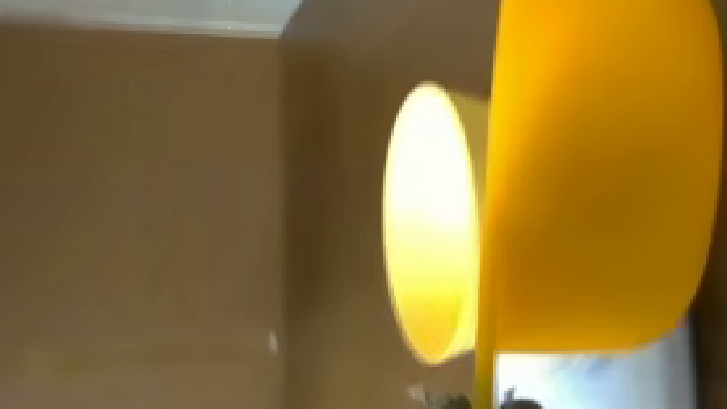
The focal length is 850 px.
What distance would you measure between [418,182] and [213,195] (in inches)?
30.91

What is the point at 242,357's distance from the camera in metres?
1.16

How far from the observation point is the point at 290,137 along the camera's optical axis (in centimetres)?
114.2

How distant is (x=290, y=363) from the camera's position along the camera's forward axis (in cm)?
111.9

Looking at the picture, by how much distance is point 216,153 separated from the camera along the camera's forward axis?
3.880 feet

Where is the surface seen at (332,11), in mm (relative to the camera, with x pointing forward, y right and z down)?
(917, -31, -208)

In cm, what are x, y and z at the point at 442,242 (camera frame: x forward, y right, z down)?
(42.1, 4.0, 1.8)

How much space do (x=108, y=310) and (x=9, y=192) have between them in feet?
0.62

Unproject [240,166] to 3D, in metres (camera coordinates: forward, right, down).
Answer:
(1.186, -0.159, -0.054)

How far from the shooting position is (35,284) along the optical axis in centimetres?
112.0

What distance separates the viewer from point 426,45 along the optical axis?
62.6 cm

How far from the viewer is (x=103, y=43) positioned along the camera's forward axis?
1164 mm

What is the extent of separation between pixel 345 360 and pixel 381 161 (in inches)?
8.71

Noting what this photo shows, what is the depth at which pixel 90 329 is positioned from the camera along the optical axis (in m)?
1.13

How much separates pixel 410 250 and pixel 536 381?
8.7 cm

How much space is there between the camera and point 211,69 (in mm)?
1190
